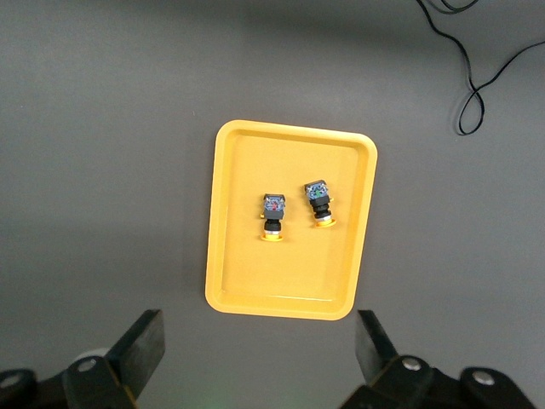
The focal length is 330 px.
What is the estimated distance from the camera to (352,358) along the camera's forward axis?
0.648 meters

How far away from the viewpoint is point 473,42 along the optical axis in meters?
0.544

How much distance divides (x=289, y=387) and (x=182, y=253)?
343 mm

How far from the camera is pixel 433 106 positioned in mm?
561

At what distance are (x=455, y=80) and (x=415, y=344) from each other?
1.632 ft

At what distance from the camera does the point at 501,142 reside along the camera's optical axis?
1.897ft

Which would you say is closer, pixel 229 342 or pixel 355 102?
pixel 355 102

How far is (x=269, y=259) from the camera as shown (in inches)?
23.60

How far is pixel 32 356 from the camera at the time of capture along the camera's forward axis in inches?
24.25

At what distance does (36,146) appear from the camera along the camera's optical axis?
1.788ft

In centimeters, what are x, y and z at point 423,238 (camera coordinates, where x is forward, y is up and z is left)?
(60.6, -6.0, -27.4)

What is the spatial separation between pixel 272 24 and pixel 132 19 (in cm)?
22.2

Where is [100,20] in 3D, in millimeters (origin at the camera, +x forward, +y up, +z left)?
(514, 291, 276)

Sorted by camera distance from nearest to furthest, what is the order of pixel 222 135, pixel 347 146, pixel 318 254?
pixel 222 135 → pixel 347 146 → pixel 318 254

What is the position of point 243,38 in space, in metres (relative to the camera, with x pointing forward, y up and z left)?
(0.528, 0.269, 0.052)

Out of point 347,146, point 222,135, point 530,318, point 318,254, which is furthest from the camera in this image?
point 530,318

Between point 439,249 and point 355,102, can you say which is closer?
point 355,102

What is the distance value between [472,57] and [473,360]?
0.577 m

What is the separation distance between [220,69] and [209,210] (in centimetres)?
23.5

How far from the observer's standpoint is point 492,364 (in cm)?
66.4

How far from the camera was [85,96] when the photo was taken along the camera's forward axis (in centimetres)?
53.4

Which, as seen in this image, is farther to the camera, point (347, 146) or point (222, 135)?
point (347, 146)

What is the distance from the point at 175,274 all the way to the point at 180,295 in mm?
41
